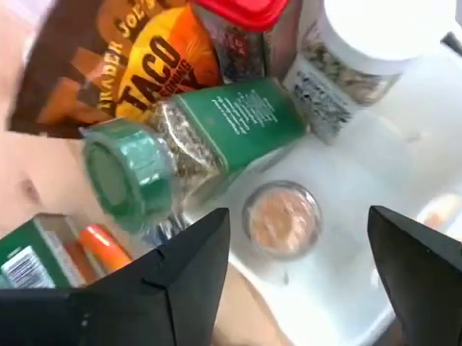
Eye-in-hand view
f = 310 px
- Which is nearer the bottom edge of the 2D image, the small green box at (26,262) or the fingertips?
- the small green box at (26,262)
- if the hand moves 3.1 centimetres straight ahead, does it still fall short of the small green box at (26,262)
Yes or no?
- yes
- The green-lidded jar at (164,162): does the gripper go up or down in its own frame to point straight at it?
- up
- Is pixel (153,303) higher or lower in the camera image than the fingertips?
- lower
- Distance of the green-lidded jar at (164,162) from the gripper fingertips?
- 5.4 centimetres
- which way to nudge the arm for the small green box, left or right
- left
